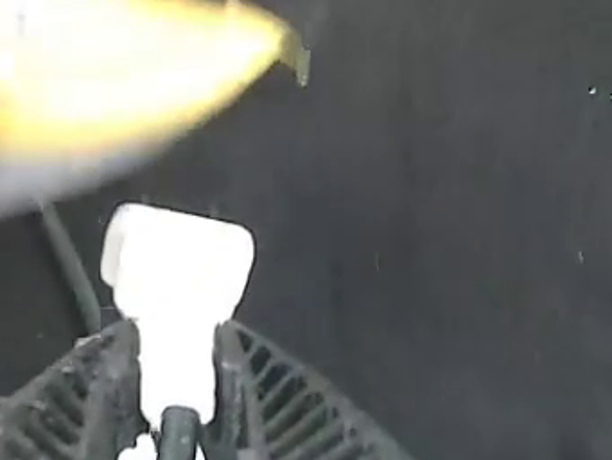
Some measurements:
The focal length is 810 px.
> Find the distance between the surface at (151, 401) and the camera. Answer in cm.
11.4 centimeters
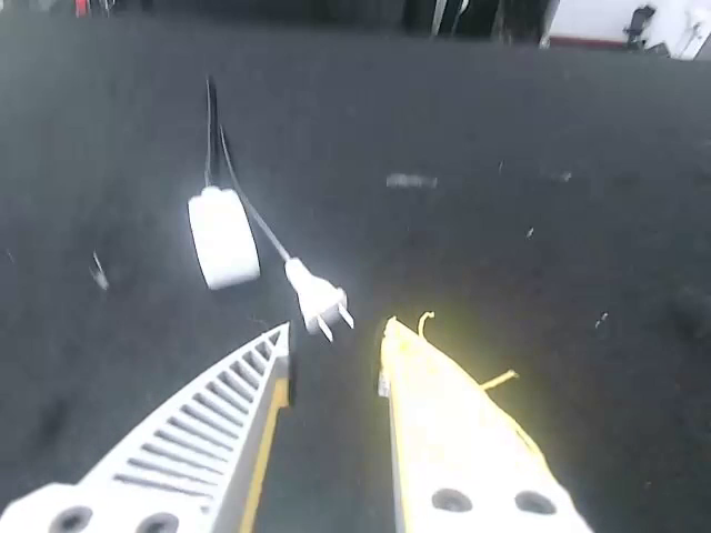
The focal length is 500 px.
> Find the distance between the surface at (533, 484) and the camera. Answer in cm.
7.7 centimeters
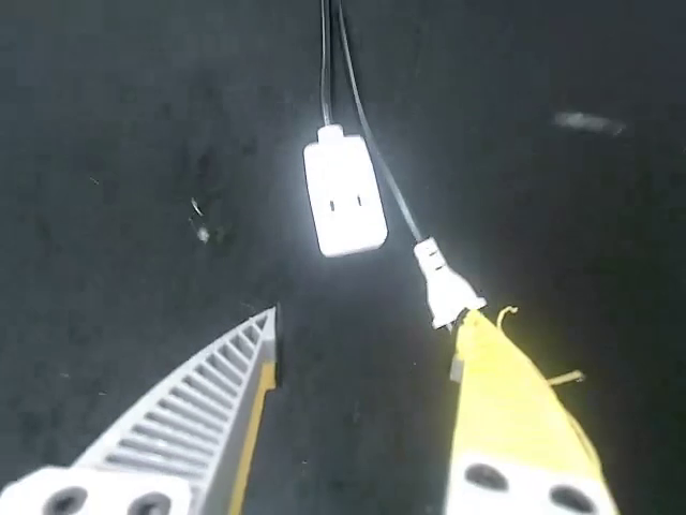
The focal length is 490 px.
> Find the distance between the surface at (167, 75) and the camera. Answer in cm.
23.4 centimeters
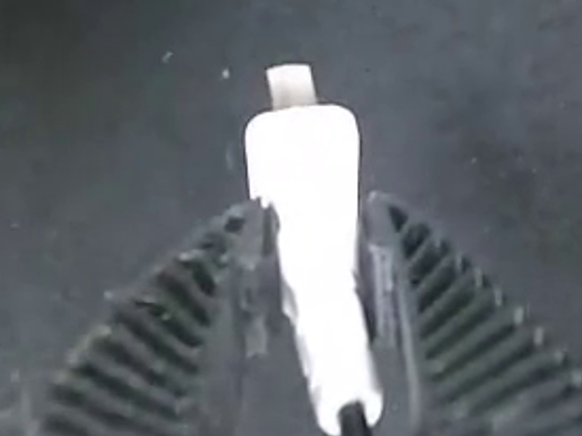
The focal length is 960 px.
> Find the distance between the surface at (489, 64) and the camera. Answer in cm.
18.9 centimeters
